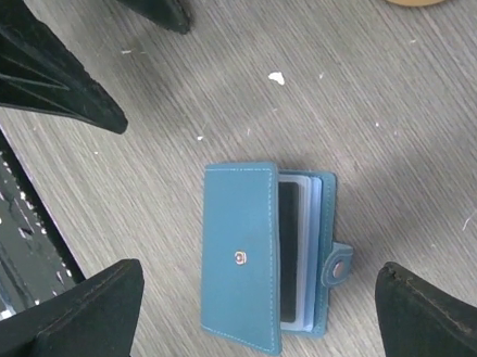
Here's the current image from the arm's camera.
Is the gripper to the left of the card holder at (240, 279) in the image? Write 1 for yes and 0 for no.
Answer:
0
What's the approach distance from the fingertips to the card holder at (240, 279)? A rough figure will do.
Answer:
Looks like 6 cm.
